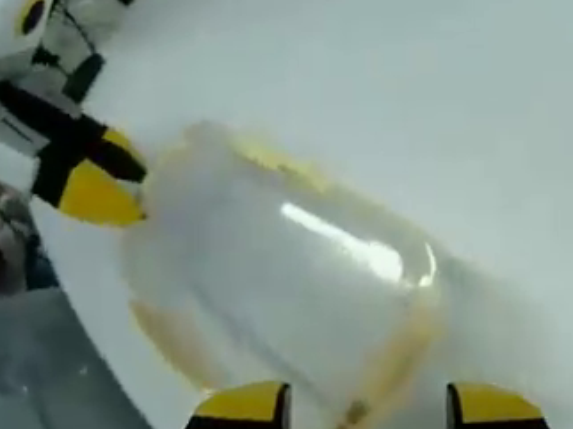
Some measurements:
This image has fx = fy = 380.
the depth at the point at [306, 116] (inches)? 10.7in
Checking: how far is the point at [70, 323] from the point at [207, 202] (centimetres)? 25.9cm
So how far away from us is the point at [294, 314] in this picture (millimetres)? 232mm
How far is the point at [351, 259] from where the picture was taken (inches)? 8.7in
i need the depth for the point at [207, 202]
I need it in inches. 11.8in
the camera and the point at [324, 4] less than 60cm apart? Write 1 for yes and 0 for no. 1
